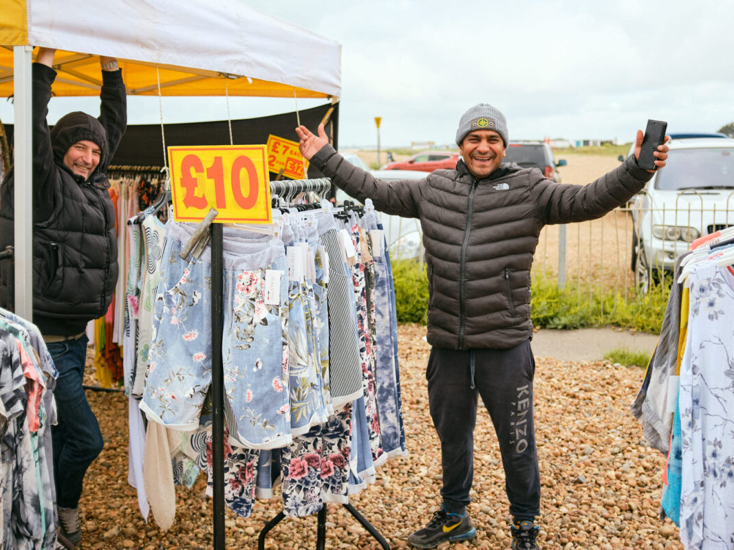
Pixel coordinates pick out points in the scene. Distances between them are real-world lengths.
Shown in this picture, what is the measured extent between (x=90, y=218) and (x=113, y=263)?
0.96 ft

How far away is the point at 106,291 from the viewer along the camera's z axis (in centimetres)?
333

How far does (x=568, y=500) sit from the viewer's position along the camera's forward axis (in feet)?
12.9

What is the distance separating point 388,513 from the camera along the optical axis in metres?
3.83

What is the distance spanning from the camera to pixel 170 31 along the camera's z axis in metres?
3.04

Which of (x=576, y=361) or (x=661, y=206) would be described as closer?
(x=576, y=361)

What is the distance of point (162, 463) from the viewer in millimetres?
2762

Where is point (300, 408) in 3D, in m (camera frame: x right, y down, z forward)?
(-0.24, 0.48, 2.41)

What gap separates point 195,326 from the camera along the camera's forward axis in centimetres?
236

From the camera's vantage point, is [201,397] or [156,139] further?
[156,139]

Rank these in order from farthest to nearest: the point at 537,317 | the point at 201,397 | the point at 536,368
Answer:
the point at 537,317, the point at 536,368, the point at 201,397

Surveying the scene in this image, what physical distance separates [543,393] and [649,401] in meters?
3.17

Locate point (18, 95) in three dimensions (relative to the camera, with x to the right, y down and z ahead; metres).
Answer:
(-1.31, -0.68, 2.50)

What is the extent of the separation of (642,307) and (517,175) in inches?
186

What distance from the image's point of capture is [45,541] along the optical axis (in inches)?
101

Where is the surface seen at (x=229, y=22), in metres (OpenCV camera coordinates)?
(-0.70, -1.29, 3.41)

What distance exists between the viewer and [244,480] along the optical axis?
2608mm

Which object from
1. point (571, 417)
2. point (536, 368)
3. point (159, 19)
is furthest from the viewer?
point (536, 368)

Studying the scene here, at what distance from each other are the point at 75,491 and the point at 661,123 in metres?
3.16

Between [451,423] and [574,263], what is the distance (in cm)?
921

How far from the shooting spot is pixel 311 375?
244 centimetres

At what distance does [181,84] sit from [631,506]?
4.30m

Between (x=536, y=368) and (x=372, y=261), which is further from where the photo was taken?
(x=536, y=368)
